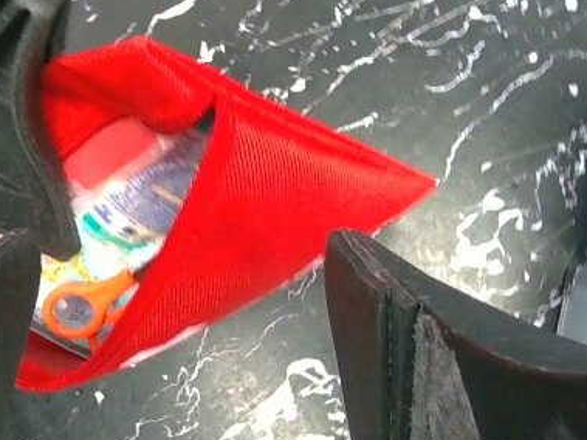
[request] depth check: the point at [186, 39] vs the point at [234, 264], which is farther
Reply in plain English.
[reply] That's the point at [186, 39].
[request] Which is further into the scene, the point at [381, 24] or the point at [44, 202]? Reply in plain English.
[reply] That's the point at [381, 24].
[request] I want the one farther from the camera, the point at [564, 126] or the point at [251, 183]. Reply in plain English.
[reply] It's the point at [564, 126].
[request] Distance of the point at [316, 405] from camera < 630 millimetres?
[reply] yes
[request] Please give distance of the point at [251, 183] from the point at [316, 405]. (Unit: millimetres) Reply in plain English.
[reply] Straight line: 202 millimetres.
[request] Tell me the distance between the point at [564, 126] and the point at [44, 202]. (Unit: millimetres) Reply in plain English.
[reply] It comes to 268 millimetres.
